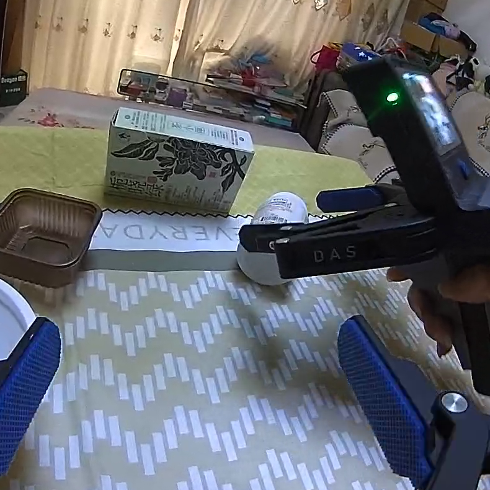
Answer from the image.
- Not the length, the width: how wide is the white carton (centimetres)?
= 7.5
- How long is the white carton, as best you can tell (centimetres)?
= 11.7
